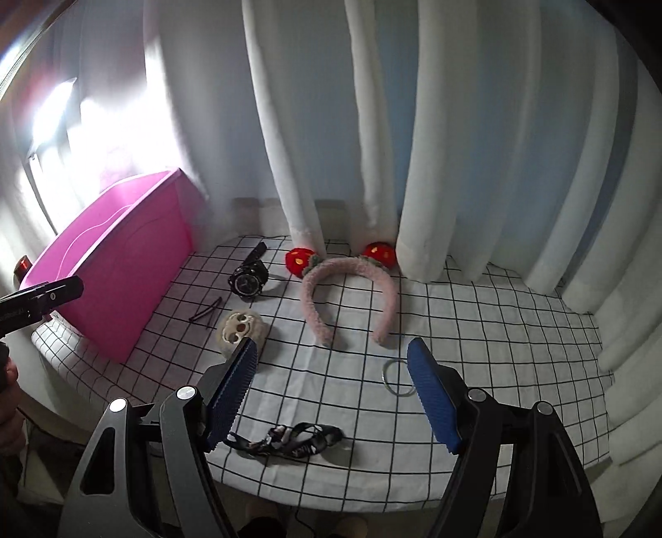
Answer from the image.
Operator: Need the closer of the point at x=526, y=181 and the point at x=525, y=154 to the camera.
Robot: The point at x=525, y=154.
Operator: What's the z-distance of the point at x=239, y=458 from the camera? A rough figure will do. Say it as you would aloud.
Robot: Nine inches.
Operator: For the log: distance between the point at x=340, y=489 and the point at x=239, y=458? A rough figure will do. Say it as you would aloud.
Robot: Five inches.
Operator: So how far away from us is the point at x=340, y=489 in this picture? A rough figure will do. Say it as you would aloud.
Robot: Eight inches.
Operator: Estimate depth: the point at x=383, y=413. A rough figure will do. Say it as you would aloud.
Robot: Eleven inches.
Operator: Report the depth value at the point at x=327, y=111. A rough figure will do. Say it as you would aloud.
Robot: Twelve inches.
